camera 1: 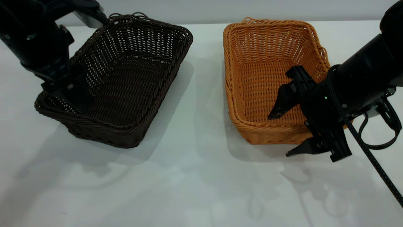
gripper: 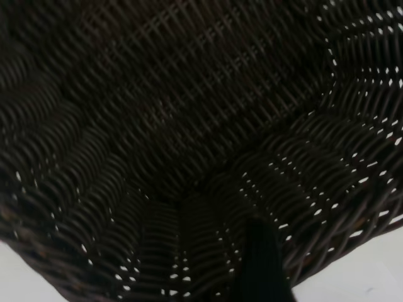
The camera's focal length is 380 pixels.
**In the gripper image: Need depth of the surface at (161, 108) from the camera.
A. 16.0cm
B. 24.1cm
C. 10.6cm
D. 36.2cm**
B

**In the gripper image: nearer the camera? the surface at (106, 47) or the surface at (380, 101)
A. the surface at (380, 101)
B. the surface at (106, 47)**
A

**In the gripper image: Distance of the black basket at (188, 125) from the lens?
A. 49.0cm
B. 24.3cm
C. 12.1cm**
B

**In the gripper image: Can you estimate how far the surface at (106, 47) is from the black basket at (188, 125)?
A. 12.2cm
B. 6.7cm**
B

